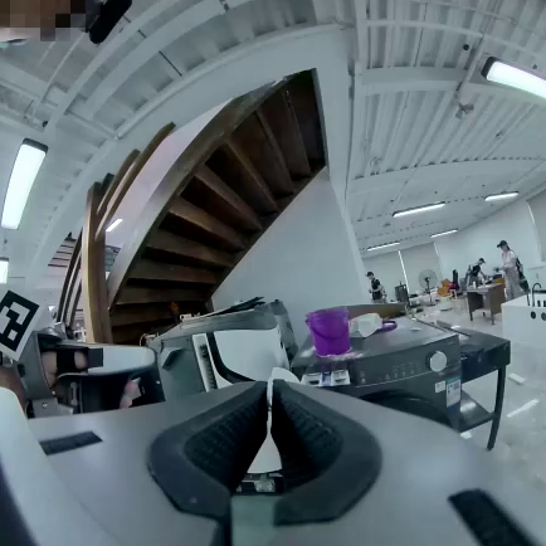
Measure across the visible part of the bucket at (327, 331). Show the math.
Physical size ≈ 14.0 cm
Edge pixels: (311, 335), (349, 329)
Size in the image = sqrt((349 - 311)^2 + (335 - 329)^2) = 38 px
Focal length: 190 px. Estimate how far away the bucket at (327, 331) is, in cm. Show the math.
Distance = focal length * physical size / size in the image = 190 * 14.0 / 38 = 70.0 cm
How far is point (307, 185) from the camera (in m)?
2.06
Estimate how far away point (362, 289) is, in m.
1.99
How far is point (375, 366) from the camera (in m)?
0.54
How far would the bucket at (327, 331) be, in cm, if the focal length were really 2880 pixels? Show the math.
Distance = focal length * physical size / size in the image = 2880 * 14.0 / 38 = 1061.1 cm
